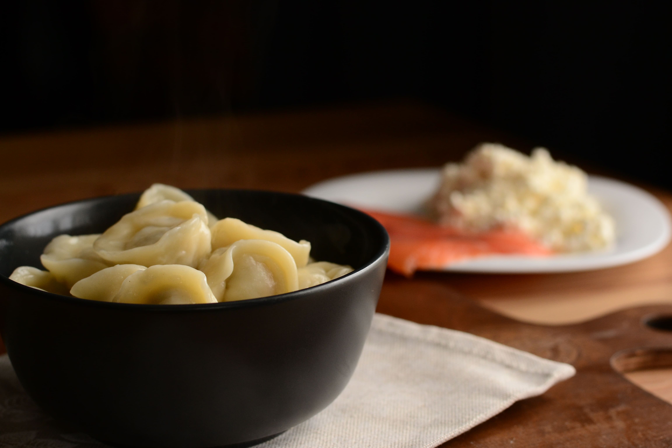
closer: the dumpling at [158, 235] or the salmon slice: the dumpling
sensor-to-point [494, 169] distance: 70.8 cm
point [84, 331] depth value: 36.4 cm
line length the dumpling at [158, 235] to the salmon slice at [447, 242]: 24.0 cm
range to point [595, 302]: 58.0 cm
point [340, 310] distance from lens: 38.8 cm
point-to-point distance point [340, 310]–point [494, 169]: 34.4 cm
